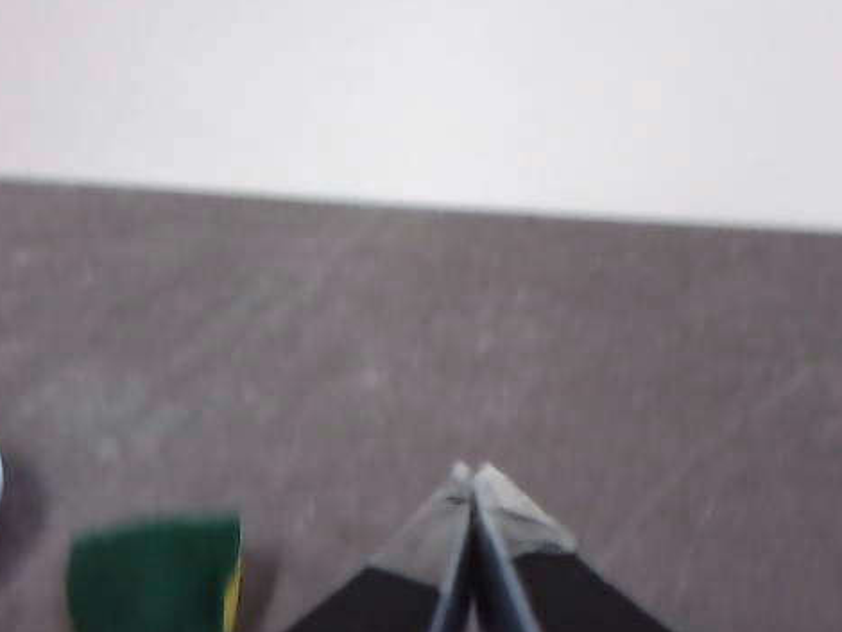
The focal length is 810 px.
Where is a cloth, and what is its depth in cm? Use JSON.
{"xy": [158, 580], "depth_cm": 32.3}
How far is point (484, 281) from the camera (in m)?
0.657
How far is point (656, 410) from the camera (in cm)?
49.3
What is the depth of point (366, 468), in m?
0.440
